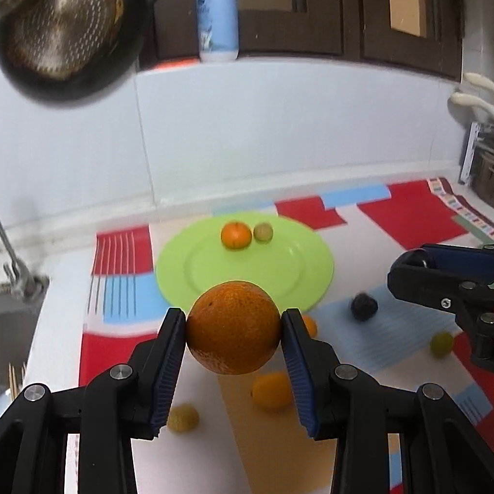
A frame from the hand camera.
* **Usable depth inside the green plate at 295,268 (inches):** 0.6
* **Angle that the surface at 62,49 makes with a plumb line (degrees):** 4
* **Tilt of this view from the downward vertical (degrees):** 54
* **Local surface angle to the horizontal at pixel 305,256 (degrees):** 17
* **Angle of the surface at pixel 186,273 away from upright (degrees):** 68
